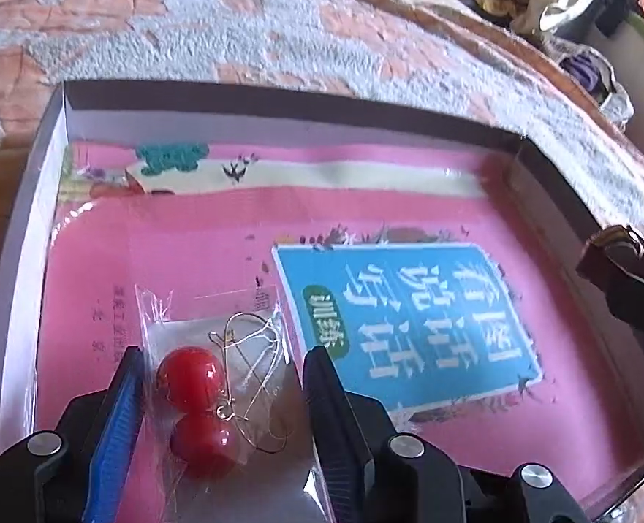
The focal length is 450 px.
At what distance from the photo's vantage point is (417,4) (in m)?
0.65

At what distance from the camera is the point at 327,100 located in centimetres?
23.2

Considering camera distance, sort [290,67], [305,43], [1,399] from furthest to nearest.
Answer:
[305,43] > [290,67] > [1,399]

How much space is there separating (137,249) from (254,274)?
0.05 meters

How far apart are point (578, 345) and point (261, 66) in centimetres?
28.2

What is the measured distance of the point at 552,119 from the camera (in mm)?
467

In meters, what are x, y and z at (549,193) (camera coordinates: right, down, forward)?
(0.158, -0.044, 0.279)

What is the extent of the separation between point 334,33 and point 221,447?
0.41 meters

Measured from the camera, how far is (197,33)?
0.32 metres

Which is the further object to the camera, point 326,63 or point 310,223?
point 326,63

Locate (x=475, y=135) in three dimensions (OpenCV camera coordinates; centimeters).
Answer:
(10.5, -8.1, 28.0)

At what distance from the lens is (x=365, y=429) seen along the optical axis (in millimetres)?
84

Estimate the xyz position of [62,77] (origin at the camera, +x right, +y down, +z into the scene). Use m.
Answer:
(-0.157, -0.117, 0.230)

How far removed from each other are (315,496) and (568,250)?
0.23 meters

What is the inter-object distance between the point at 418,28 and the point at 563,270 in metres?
0.42

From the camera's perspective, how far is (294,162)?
236mm

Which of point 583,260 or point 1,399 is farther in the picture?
point 583,260

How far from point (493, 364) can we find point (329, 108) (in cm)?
15.4

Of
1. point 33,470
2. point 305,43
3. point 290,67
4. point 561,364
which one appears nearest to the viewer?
point 33,470

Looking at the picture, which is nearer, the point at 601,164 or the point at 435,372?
the point at 435,372

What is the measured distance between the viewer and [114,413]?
0.265 ft

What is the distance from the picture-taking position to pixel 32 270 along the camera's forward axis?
5.12 inches

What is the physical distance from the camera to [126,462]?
3.32 inches
